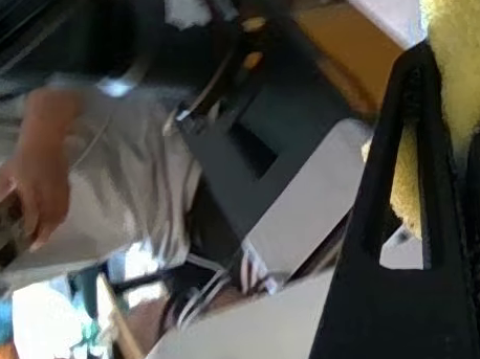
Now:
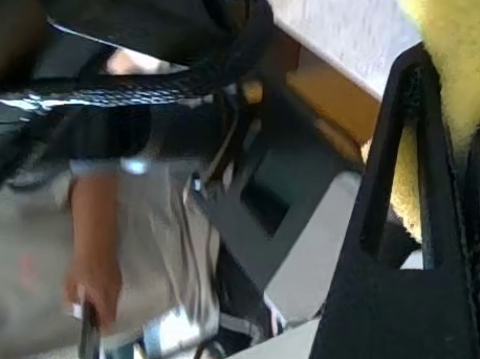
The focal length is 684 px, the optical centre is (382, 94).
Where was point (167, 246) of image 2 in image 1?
[136, 172]
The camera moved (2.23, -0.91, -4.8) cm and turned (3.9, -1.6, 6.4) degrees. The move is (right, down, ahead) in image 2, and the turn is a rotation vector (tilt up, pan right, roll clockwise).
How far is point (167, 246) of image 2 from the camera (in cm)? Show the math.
In image 1: (136, 172)
Lens distortion: small
Without the rotation = (136, 172) rotated by (-3.9, 1.6, -6.4) degrees = (167, 245)
Parallax in y = 245 - 246 = -1 px, too small to triangulate
Depth by eye ~ 121.9 cm
